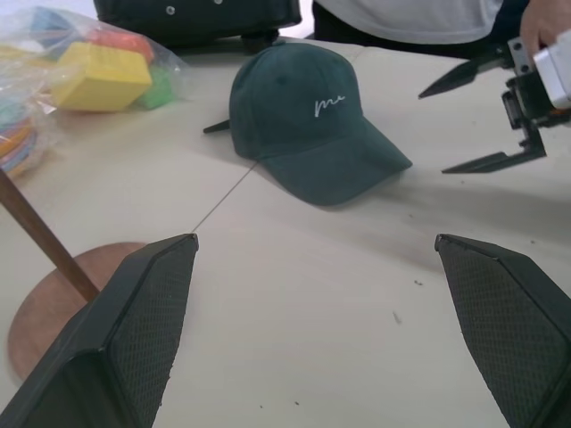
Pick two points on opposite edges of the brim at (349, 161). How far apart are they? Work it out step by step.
True span ≈ 13.4 cm
Edges: (286, 188), (392, 144)
Span in pixels = √((392 − 286)² + (188 − 144)²) = 115 px
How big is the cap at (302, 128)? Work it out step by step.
True span ≈ 14.6 cm
Edges: (254, 159), (359, 94)
Span in pixels = √((359 − 254)² + (159 − 94)²) = 123 px
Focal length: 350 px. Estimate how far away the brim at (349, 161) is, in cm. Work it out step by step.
Distance = focal length × true span / span in pixels = 350 × 13.4 / 115 = 40.8 cm
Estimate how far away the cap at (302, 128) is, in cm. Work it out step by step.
Distance = focal length × true span / span in pixels = 350 × 14.6 / 123 = 41.5 cm
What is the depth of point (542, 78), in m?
0.244
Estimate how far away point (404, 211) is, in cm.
35.6
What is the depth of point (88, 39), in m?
0.437
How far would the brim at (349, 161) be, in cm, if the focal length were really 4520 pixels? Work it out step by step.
Distance = focal length × true span / span in pixels = 4520 × 13.4 / 115 = 526.7 cm
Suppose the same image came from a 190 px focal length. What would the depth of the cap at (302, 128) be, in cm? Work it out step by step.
Distance = focal length × true span / span in pixels = 190 × 14.6 / 123 = 22.6 cm
